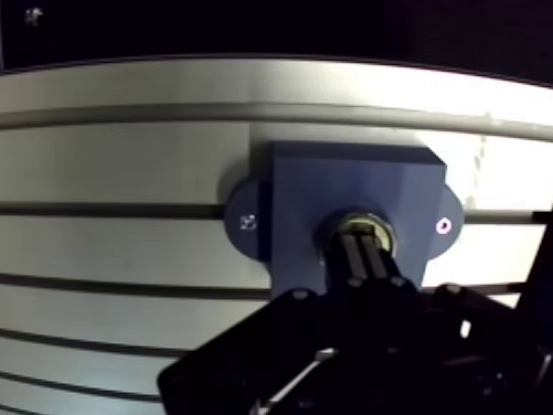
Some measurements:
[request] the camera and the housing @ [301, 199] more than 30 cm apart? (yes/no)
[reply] no
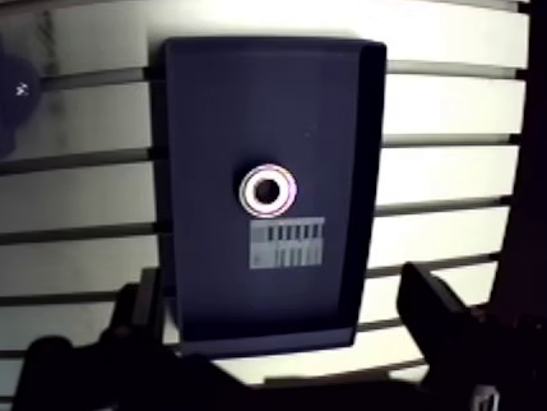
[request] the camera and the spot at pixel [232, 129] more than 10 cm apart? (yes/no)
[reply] yes
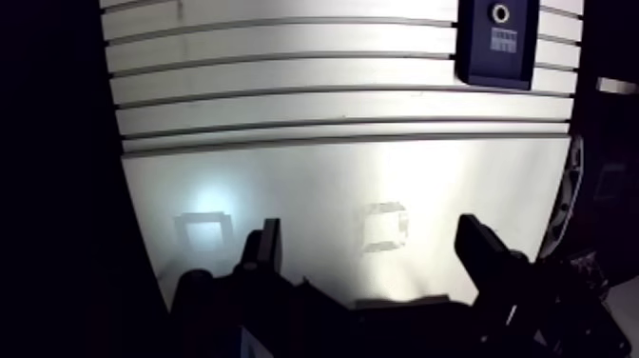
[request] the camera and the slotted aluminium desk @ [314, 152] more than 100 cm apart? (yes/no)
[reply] no
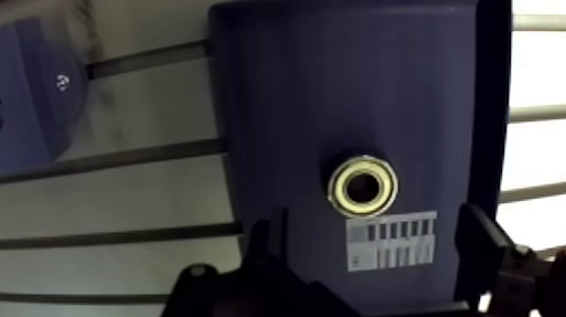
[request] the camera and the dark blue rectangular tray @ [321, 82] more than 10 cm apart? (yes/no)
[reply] yes
